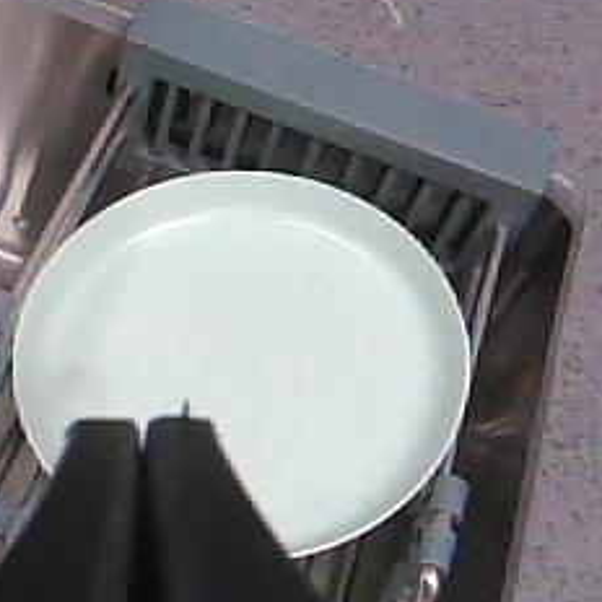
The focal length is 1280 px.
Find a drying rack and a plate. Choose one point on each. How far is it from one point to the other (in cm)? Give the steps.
Drying rack: pixel (214, 94), depth ~ 56.9 cm
Plate: pixel (255, 302), depth ~ 54.7 cm
Difference across the image ~ 9.2 cm
Depth difference = 56.9 - 54.7 = 2.2 cm
Distance = sqrt(difference across the image**2 + depth difference**2) = sqrt(9.2**2 + 2.2**2) = 9.5 cm
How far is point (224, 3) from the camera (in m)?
0.59
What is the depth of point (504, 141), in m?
0.56
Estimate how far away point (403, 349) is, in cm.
52.2
